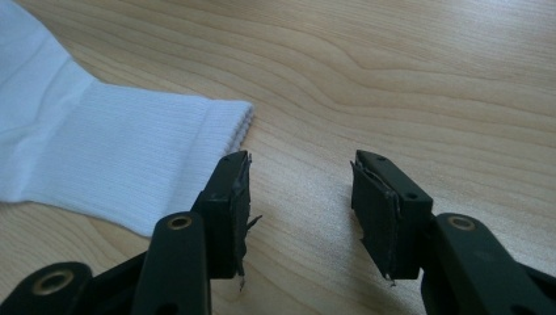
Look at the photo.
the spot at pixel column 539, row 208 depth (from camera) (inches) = 4.3
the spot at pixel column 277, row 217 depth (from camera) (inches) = 4.8
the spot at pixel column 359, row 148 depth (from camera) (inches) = 5.1
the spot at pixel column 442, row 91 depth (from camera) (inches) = 5.3
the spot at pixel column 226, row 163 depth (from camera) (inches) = 3.6
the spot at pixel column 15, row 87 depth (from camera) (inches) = 7.2
